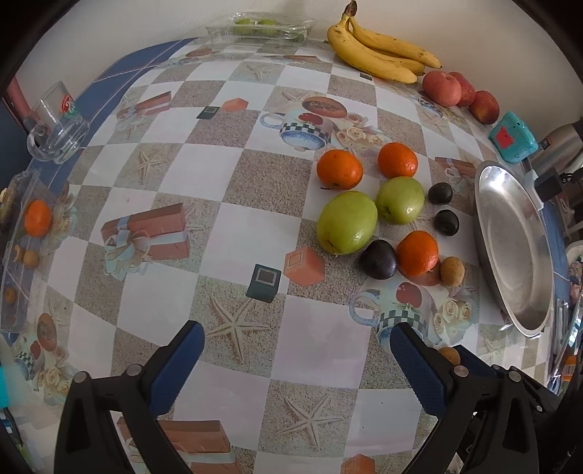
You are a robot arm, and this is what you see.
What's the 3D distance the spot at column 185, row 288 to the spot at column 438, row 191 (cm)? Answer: About 24.1cm apart.
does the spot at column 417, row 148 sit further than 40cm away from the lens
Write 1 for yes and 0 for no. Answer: 0
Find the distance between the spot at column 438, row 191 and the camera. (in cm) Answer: That's 18.2cm.
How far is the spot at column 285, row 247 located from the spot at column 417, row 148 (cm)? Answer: It's about 20.3cm.
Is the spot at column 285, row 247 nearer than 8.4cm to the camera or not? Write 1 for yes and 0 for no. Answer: 0
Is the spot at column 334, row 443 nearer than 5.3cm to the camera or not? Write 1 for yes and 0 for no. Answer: 0
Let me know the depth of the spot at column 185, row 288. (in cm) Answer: It's 15.1cm away.
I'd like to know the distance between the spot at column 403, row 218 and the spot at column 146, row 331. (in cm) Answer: About 21.8cm.
